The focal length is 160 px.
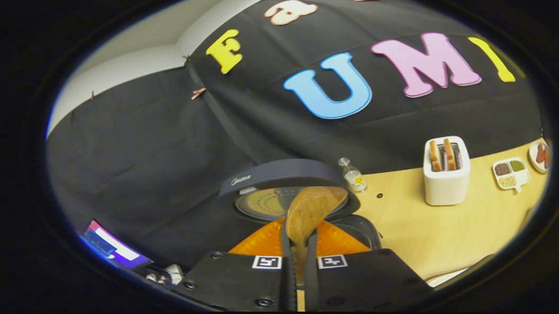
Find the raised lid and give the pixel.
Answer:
(280,176)

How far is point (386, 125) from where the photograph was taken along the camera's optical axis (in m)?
0.502

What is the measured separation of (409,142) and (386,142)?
10.6cm

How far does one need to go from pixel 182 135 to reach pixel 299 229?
1025mm

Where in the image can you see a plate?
(540, 155)

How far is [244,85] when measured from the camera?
739mm

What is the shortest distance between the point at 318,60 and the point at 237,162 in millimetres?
734

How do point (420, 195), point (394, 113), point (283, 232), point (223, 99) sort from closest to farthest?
1. point (283, 232)
2. point (420, 195)
3. point (394, 113)
4. point (223, 99)

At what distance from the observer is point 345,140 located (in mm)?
663

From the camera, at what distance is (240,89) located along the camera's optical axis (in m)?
0.760

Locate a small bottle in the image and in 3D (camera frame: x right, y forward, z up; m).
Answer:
(353,175), at (0.283, 0.563, -0.080)

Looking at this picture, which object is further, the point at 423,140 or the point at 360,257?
the point at 423,140

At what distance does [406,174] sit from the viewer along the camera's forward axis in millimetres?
478

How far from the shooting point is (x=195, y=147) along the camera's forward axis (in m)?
0.914

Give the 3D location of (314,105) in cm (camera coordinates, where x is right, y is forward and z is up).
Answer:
(14.1, 63.4, 24.9)

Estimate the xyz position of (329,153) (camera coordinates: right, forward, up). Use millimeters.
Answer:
(237, 740, 20)

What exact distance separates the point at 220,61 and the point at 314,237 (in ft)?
3.211

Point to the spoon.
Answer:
[312, 211]

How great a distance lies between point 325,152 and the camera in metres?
0.747

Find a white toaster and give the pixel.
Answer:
(447, 171)

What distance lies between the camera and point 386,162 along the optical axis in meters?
0.591

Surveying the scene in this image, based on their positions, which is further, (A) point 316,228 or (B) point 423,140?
(B) point 423,140
